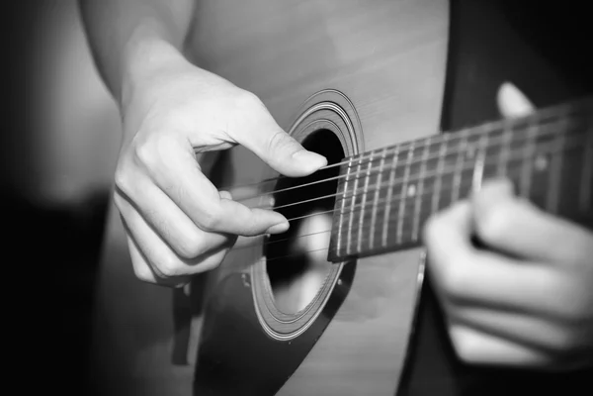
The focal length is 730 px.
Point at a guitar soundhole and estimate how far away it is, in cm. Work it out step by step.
Position in the image: (304, 233)
Endpoints: (287, 312), (326, 130)
Span in pixels = √((326 - 287)² + (312 - 130)²) = 186 px
Physical span ≈ 10.0 cm
Depth = focal length × physical span / span in pixels = 730 × 10.0 / 186 = 39.2 cm
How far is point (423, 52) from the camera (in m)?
0.305
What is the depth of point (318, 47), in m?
0.369
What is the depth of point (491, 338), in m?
0.265
